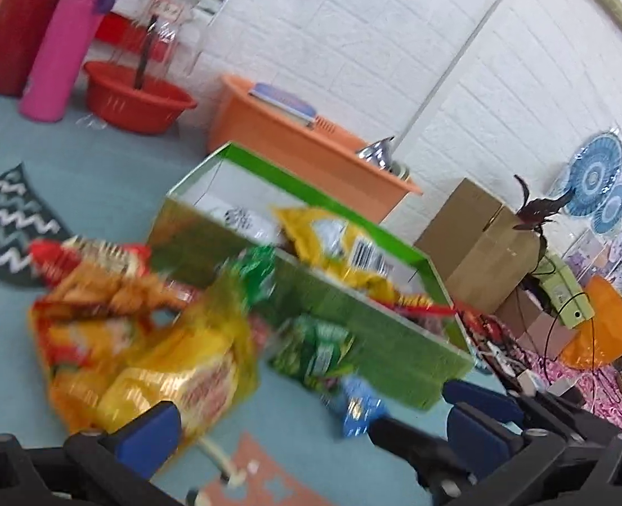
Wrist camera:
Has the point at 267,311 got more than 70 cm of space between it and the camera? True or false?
false
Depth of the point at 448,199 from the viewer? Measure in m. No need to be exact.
0.96 m
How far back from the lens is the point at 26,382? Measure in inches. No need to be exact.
7 in
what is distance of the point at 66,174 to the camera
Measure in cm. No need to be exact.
35 cm
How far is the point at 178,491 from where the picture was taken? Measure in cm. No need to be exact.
17 cm
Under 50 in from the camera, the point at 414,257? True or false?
true
